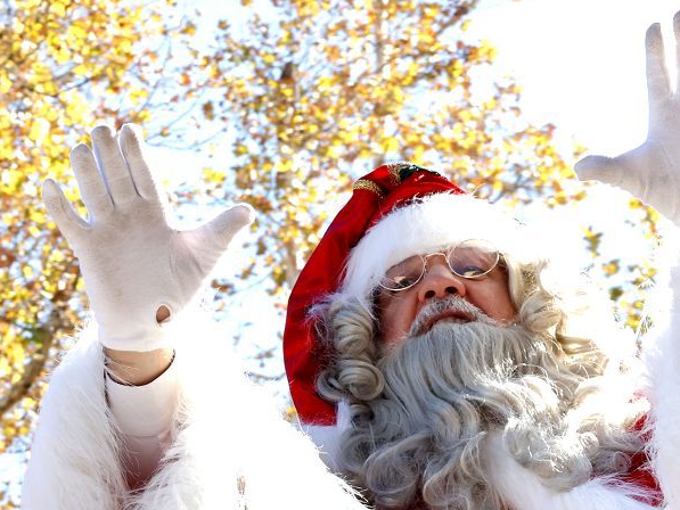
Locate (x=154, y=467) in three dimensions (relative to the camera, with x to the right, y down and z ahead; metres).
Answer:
(-0.37, 0.43, 2.82)

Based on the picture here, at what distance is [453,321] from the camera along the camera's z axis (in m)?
3.28

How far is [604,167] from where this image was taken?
244 cm

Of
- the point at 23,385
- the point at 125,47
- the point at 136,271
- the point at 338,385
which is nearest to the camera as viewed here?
the point at 136,271

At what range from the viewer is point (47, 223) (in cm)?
940

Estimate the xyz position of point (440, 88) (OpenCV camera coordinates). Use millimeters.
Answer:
(803, -1335, 11234)

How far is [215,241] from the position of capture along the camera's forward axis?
8.56 feet

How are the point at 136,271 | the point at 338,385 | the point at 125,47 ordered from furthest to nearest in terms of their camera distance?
the point at 125,47, the point at 338,385, the point at 136,271

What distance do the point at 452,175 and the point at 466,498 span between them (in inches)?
325

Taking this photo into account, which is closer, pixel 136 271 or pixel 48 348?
pixel 136 271

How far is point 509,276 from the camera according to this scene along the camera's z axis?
345cm

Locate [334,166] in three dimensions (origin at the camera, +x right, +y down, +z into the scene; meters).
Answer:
(-0.04, -0.66, 10.43)

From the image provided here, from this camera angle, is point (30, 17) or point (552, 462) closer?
point (552, 462)

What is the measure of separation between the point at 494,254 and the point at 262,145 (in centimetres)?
713

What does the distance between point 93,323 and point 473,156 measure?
847 cm

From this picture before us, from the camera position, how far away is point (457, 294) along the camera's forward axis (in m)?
3.38

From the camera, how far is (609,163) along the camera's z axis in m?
2.44

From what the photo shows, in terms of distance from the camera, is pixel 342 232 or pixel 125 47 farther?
pixel 125 47

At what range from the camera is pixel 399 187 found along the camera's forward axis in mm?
3864

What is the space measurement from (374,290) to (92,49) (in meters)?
6.55

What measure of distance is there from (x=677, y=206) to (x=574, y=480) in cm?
66

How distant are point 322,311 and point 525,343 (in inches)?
21.0

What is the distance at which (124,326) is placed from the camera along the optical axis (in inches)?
104
